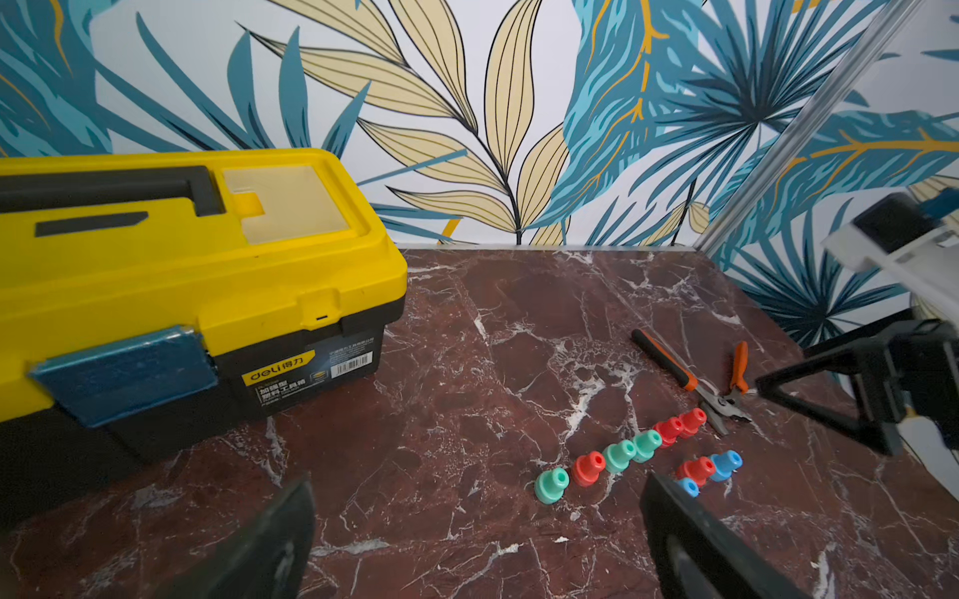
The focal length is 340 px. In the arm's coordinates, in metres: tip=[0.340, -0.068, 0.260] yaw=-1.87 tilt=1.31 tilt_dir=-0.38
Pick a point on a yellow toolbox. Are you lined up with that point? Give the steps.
Yellow toolbox: at (208, 260)
Where the gripper would land if it went straight down: below the picture
Gap right in the picture ≈ -0.154 m
Gap up in the picture ≈ 0.133 m
Picture right, in the arm's axes = (cos(yaw), sin(yaw)) = (cos(-1.87), sin(-1.87)) = (-0.295, -0.956)
Picture up, in the arm's axes = (-sin(yaw), cos(yaw)) = (0.956, -0.295)
Move = gap right × picture right + gap up × picture up = -0.154 × (-0.295, -0.956) + 0.133 × (0.956, -0.295) = (0.173, 0.108) m
Target = tip + move = (0.340, -0.068) + (0.173, 0.108) = (0.513, 0.040) m
Distance to move = √(0.173² + 0.108²) = 0.204 m
Lined up (within 0.02 m)? 0.204 ≥ 0.02, so no
